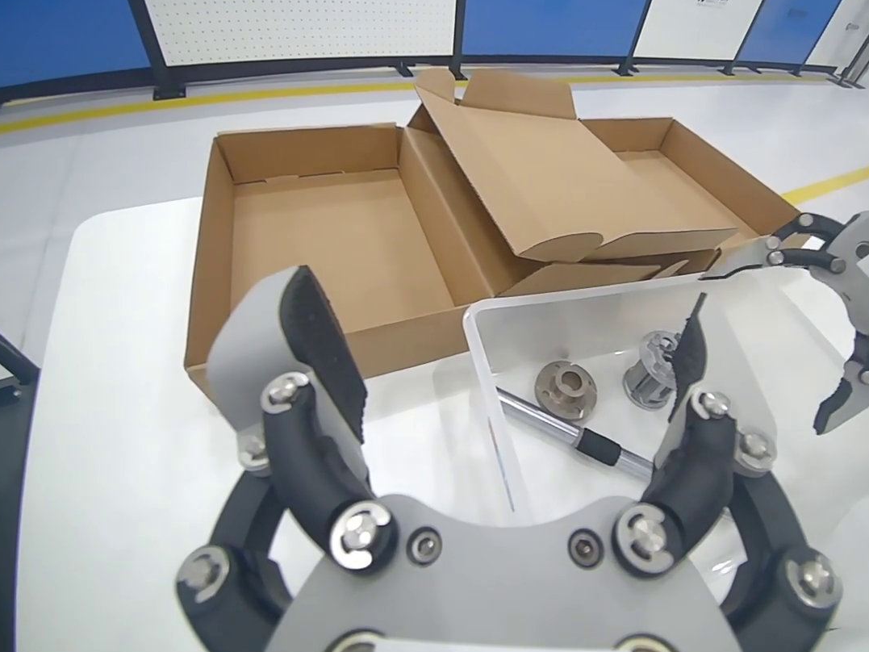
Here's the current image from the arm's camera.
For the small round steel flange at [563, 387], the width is 56mm.
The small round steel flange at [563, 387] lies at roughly 341mm from the camera.
